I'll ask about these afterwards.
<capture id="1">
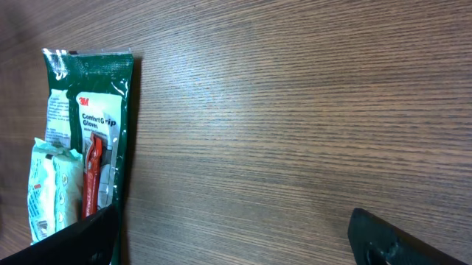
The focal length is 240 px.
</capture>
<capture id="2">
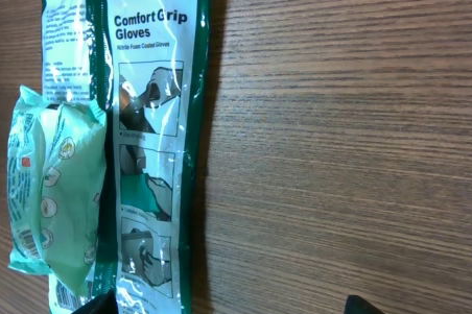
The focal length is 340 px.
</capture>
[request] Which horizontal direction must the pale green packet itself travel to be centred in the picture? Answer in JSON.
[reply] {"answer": "right"}
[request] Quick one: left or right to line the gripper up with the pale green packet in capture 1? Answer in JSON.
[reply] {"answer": "left"}
